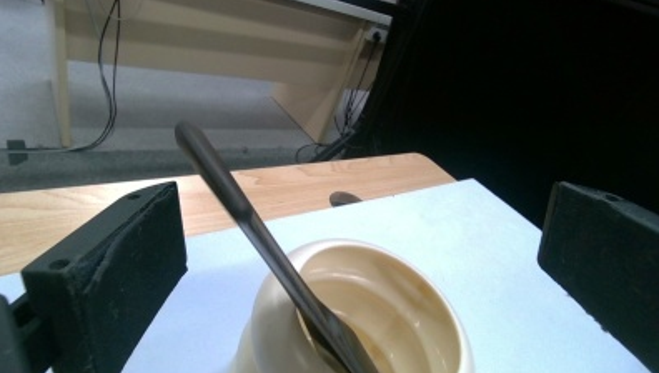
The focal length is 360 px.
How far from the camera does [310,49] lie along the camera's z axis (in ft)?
5.391

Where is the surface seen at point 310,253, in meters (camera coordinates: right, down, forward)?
(-0.009, 0.032, 0.173)

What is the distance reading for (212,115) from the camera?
1878 millimetres

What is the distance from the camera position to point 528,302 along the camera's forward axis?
367 millimetres

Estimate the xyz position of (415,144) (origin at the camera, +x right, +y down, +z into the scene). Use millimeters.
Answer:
(344, -171, 1466)

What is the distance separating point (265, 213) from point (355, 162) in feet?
0.659

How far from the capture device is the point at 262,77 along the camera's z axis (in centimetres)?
160.1

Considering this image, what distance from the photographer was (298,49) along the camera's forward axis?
1611 mm

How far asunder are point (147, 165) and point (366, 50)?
1.138 meters

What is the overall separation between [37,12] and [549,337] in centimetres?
299.6

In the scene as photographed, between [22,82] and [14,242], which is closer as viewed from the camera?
[14,242]

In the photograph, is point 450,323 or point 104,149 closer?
point 450,323

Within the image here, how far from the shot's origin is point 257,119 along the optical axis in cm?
200.7

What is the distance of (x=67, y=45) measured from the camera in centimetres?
113.5

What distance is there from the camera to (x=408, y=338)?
7.55 inches

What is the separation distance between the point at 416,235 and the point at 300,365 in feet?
0.937

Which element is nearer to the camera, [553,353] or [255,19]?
[553,353]
